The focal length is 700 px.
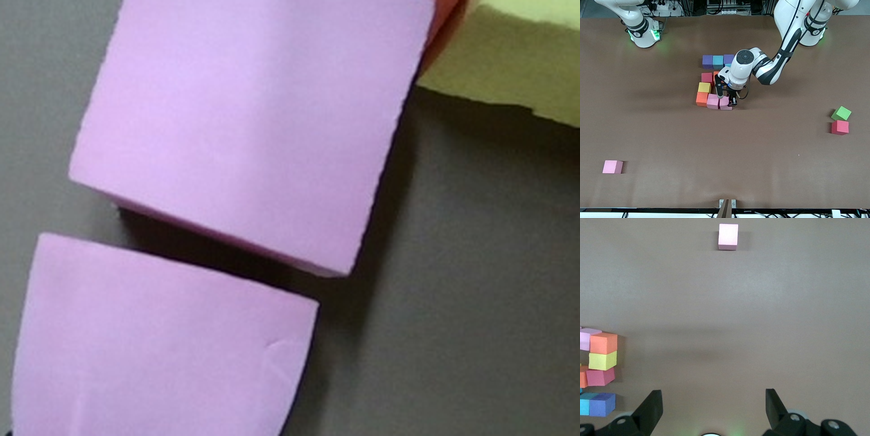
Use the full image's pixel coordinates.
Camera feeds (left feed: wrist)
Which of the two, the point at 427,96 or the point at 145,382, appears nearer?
the point at 145,382

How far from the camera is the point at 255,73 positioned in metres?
0.14

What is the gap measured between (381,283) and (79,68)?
10.7 centimetres

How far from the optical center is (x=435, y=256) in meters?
0.20

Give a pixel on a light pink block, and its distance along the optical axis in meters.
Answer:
(152, 404), 0.137 meters

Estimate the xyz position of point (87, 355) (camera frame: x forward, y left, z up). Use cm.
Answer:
(13.7, 4.1, -2.8)

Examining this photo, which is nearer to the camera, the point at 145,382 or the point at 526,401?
the point at 145,382

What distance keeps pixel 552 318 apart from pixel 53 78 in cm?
15.7

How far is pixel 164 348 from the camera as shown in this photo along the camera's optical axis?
138 mm

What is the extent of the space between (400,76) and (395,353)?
8.4cm

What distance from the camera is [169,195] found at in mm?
141

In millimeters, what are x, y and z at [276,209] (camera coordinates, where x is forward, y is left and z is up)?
(142, 3, 2)

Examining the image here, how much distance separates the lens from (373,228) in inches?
7.90

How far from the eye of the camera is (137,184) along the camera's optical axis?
0.14 m

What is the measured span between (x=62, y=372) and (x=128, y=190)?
0.130ft

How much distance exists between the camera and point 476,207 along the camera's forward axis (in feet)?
0.66

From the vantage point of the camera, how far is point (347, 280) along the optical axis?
0.20m
